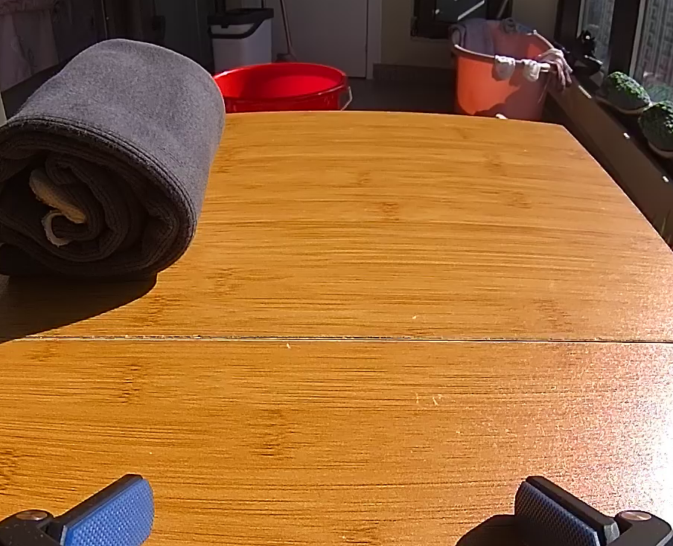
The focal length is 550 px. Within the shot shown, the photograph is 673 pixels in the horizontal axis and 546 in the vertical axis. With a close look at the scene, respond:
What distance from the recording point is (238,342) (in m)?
0.209

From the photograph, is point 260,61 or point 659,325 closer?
point 659,325

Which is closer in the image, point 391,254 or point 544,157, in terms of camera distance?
point 391,254

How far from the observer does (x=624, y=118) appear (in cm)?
148.7

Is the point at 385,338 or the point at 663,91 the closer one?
the point at 385,338

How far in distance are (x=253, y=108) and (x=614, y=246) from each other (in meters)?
1.020

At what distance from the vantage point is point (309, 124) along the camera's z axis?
40.4cm

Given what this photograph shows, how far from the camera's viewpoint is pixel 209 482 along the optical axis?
6.15 inches

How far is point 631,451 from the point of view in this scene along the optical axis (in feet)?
0.534

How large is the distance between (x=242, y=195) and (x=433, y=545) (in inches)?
8.80

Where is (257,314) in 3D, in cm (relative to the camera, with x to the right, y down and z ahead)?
(-3.2, 1.6, 22.3)

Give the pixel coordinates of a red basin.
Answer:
(283, 86)

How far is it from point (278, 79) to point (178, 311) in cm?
128.5

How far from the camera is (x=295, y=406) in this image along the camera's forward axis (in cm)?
18.2

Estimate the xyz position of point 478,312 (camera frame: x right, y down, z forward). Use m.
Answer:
(0.058, 0.015, 0.224)

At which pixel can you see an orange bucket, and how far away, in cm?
[482, 85], 185.9 cm

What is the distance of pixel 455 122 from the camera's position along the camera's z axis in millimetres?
417

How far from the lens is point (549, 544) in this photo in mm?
107

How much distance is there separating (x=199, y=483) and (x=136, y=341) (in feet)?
0.247
